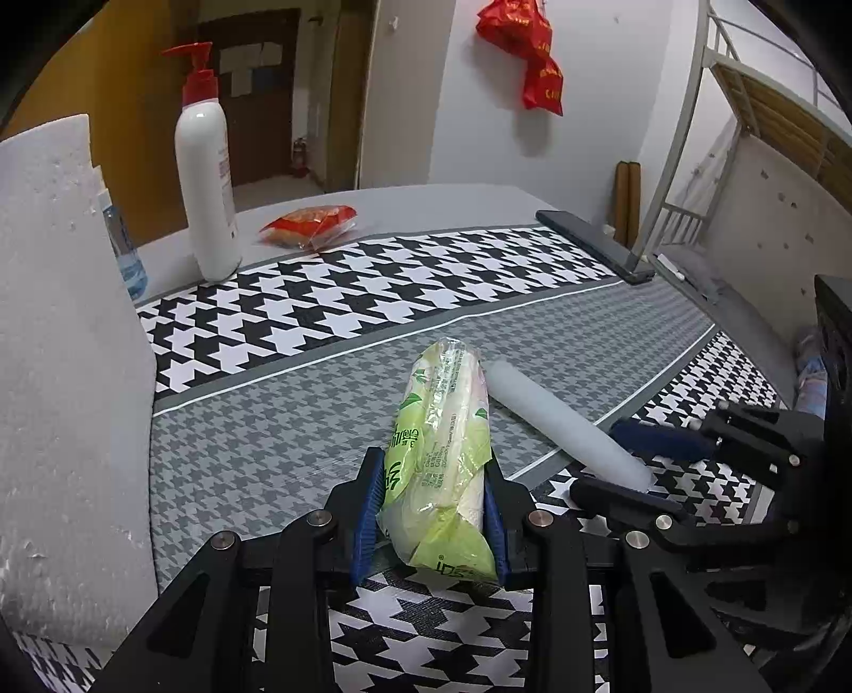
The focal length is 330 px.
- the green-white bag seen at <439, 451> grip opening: 34 millimetres
